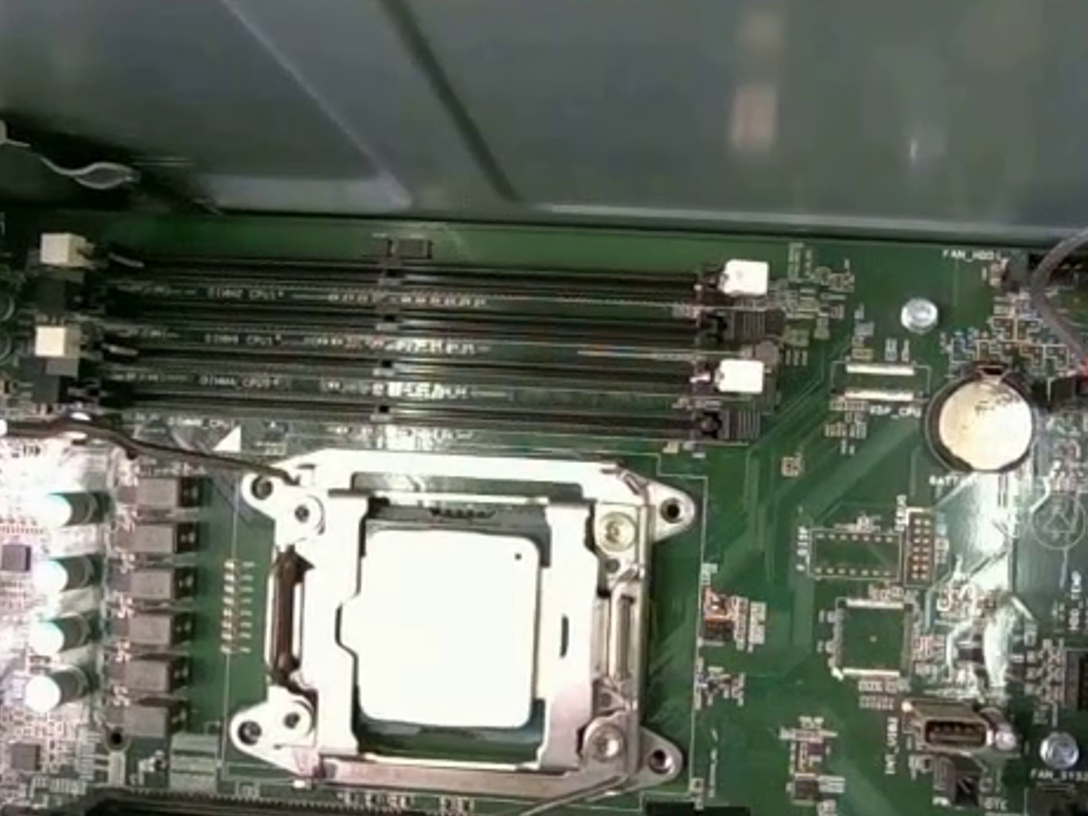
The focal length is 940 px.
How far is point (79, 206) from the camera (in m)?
0.217
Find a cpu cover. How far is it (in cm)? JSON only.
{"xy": [624, 628], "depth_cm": 20.3}
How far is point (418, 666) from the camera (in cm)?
20.4
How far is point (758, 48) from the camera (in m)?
0.124
